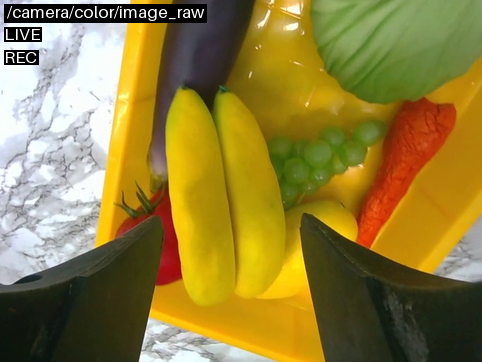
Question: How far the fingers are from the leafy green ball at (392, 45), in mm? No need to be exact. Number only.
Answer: 117

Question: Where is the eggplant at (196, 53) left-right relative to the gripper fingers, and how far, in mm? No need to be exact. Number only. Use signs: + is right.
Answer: -23

